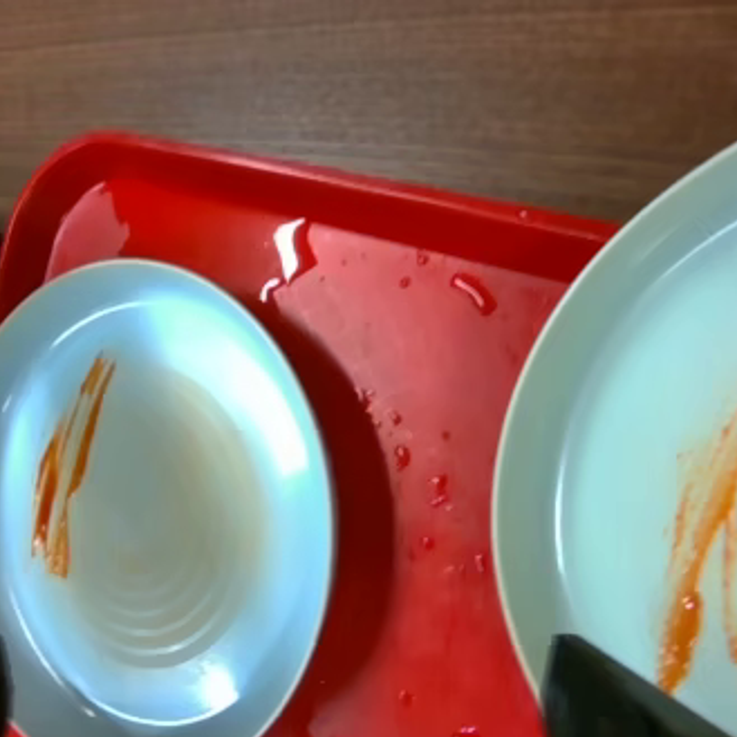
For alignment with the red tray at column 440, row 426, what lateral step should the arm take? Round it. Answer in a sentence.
The off-center distance of the red tray at column 440, row 426 from the gripper centerline is 2 inches right.
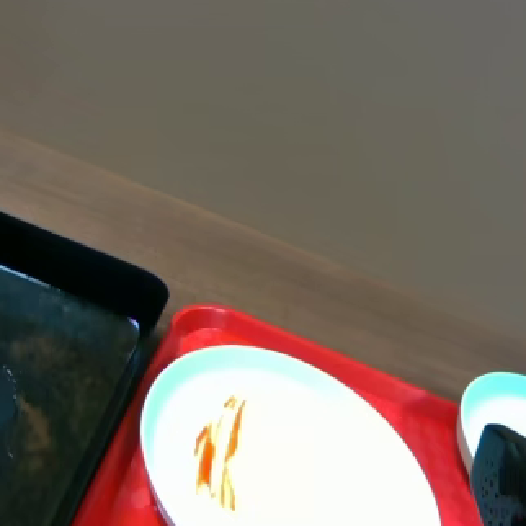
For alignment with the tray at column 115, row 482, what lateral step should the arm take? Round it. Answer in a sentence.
The off-center distance of the tray at column 115, row 482 from the gripper centerline is 2 inches left.
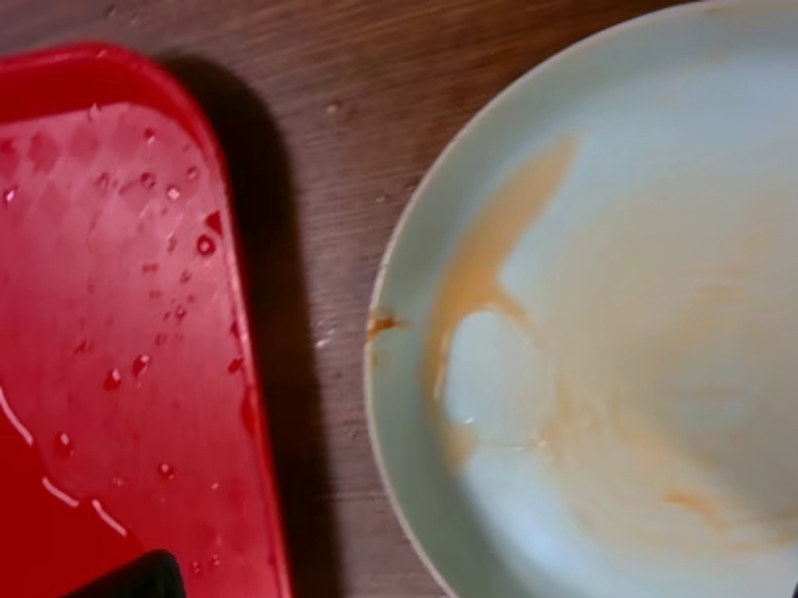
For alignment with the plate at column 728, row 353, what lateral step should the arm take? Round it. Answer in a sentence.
The off-center distance of the plate at column 728, row 353 from the gripper centerline is 3 inches right.
